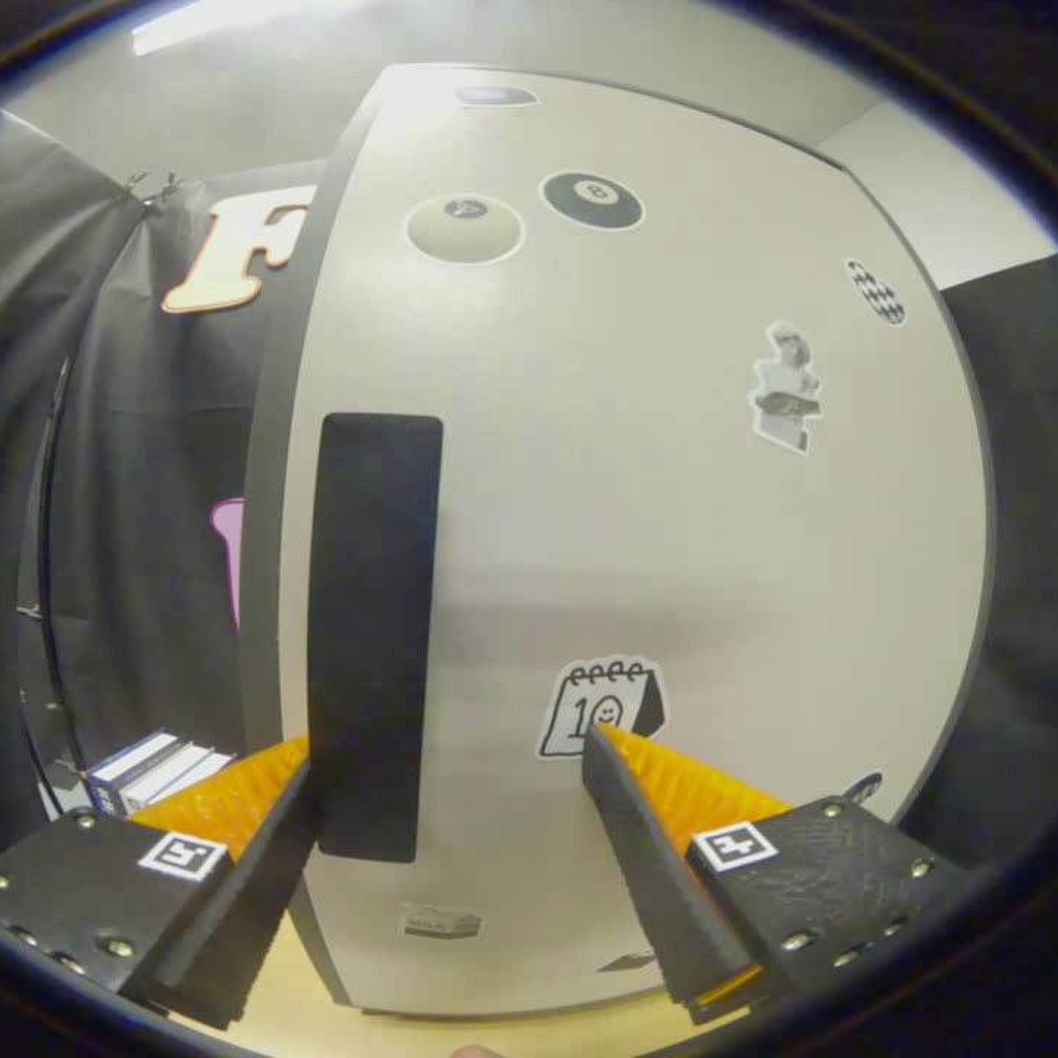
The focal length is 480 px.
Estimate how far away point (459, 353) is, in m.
0.117
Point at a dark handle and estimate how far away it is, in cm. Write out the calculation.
Pixel: (376, 632)
Edges: (308, 632), (428, 640)
Size in the image = √((428 - 308)² + (640 - 632)²) = 120 px
True size ≈ 2.5 cm
Distance from the camera = focal length · true size / size in the image = 480 · 2.5 / 120 = 10.0 cm
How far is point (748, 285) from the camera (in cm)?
11.7
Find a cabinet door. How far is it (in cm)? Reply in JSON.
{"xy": [688, 588], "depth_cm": 12.0}
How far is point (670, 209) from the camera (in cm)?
11.6
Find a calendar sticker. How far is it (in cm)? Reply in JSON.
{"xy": [601, 709], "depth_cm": 12.1}
